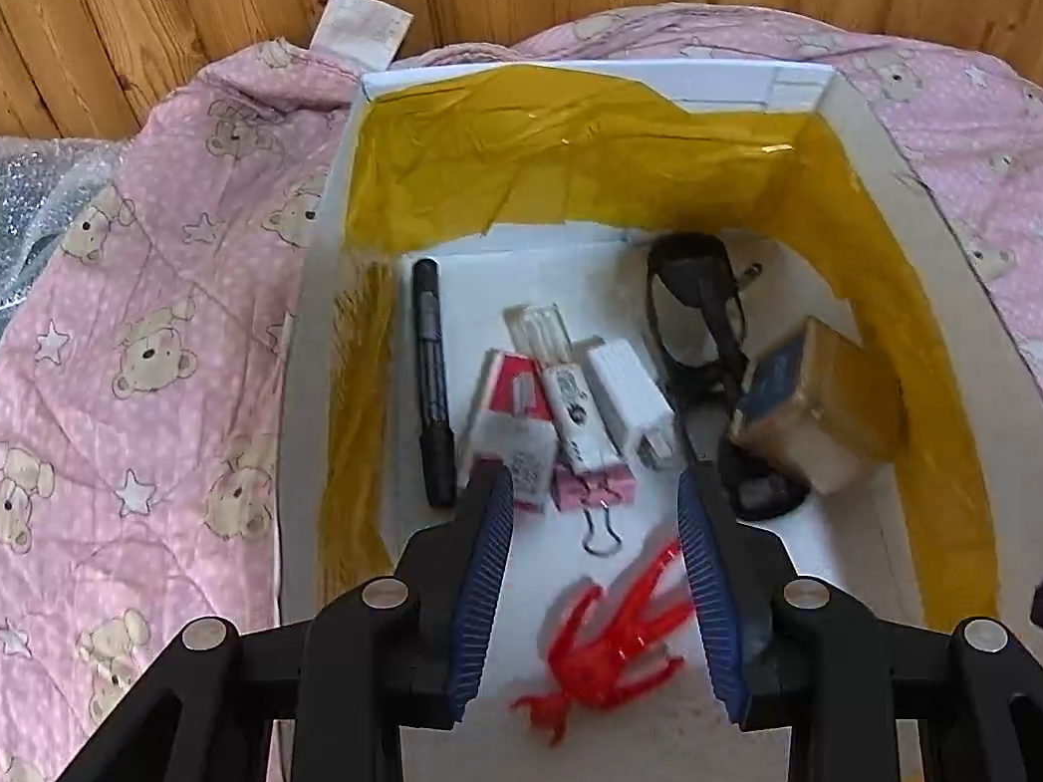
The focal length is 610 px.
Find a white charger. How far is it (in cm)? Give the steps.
Location: (630, 400)
Edge pixels: (599, 342), (665, 467)
Size in pixels = √((665 − 599)² + (467 − 342)²) = 141 px
True size ≈ 6.3 cm
Depth = focal length × true size / size in pixels = 610 × 6.3 / 141 = 27.3 cm
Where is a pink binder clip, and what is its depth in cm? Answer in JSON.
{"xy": [595, 492], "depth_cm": 25.1}
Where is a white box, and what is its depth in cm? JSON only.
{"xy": [940, 263], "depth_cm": 20.0}
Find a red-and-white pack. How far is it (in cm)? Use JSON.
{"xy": [509, 416], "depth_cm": 26.4}
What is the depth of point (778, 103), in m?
0.275
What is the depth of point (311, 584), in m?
0.144
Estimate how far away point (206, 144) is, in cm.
34.4
